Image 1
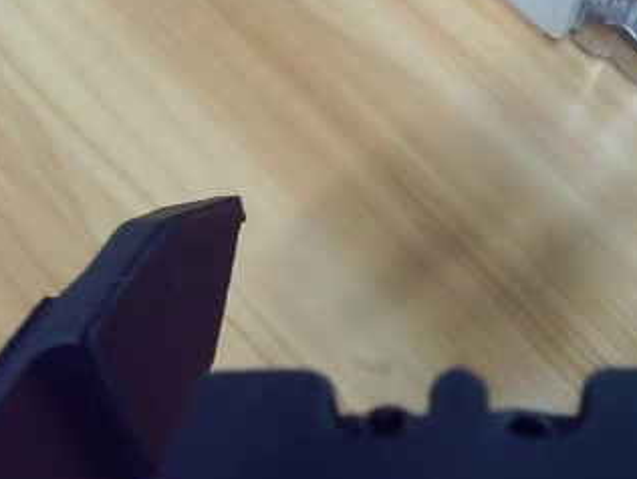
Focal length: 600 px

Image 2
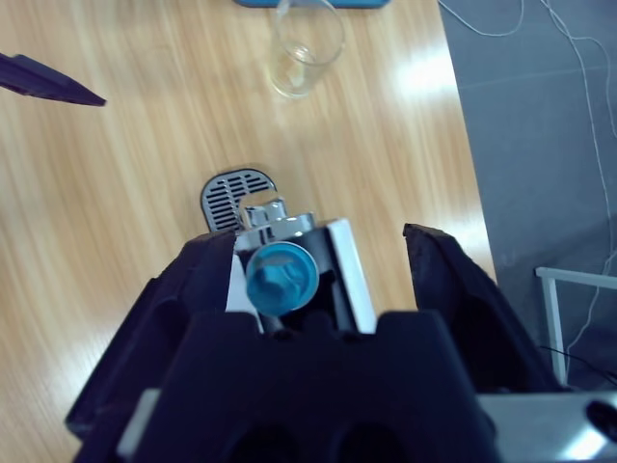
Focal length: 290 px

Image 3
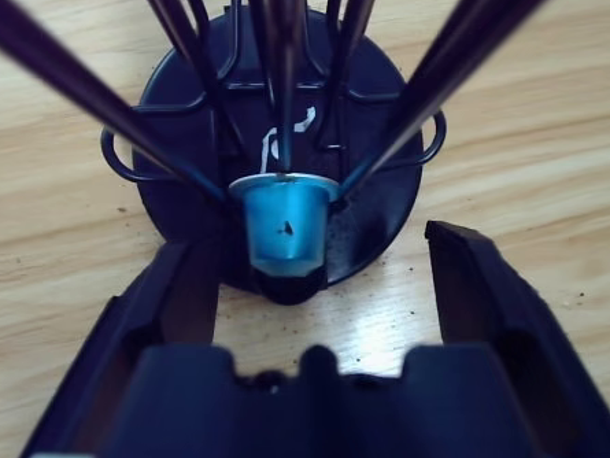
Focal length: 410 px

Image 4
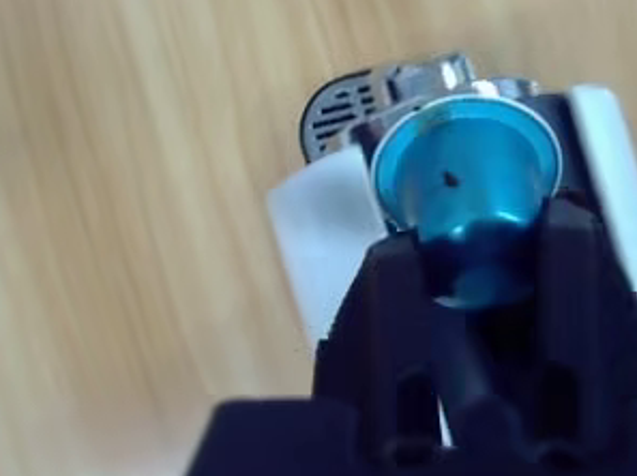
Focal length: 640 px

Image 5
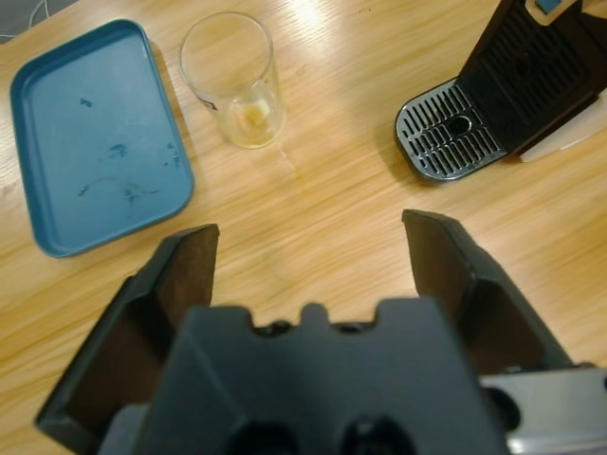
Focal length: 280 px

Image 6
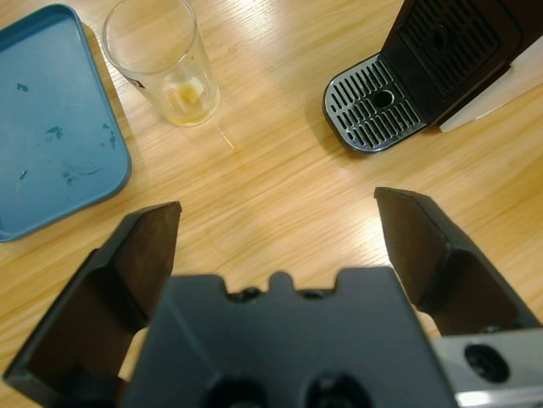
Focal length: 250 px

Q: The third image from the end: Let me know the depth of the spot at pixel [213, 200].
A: 0.359m
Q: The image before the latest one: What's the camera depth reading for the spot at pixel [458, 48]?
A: 0.279m
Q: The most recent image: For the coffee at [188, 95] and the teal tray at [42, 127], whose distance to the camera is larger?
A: the teal tray
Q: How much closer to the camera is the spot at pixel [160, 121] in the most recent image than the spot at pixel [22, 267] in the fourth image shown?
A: 0.105m
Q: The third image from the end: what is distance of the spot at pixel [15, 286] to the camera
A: 0.362m
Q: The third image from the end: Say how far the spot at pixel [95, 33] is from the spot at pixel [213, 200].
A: 0.103m
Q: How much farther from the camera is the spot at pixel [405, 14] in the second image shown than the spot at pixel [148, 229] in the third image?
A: 0.237m
